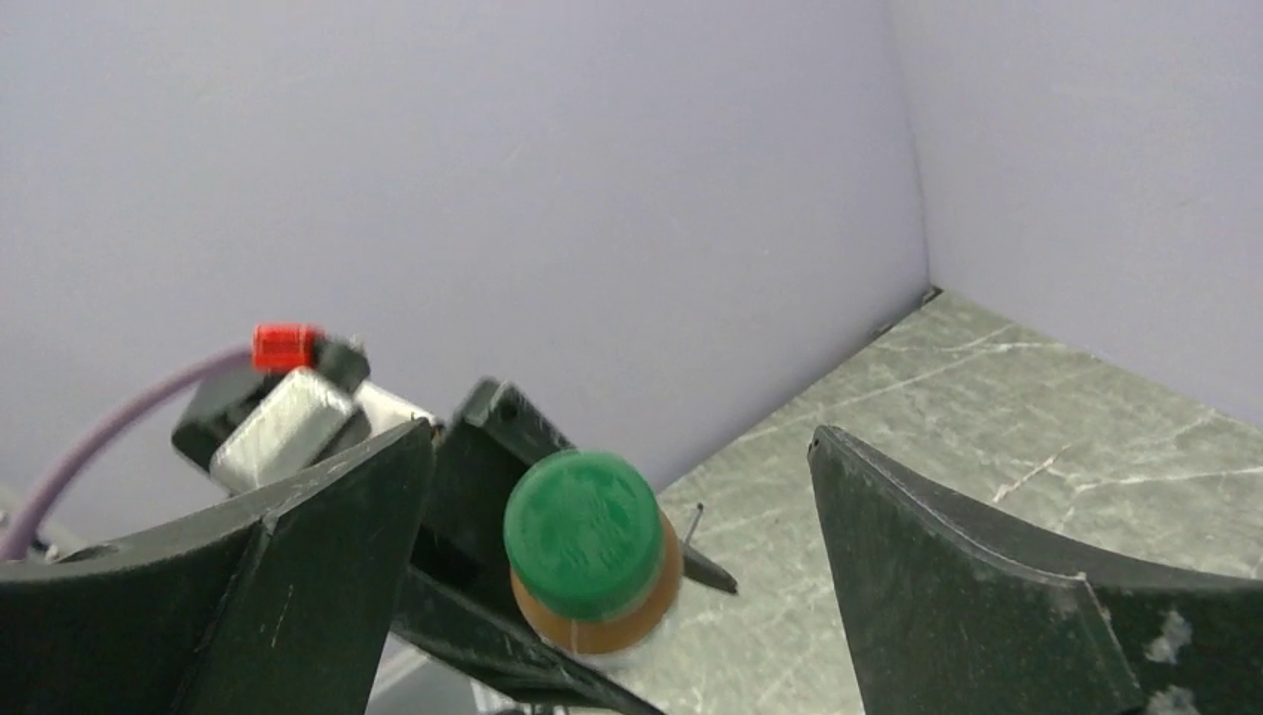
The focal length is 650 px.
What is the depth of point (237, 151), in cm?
53.6
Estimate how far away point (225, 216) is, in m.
0.551
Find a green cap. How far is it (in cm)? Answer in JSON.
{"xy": [581, 513], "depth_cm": 16.3}
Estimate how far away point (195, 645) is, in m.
0.072
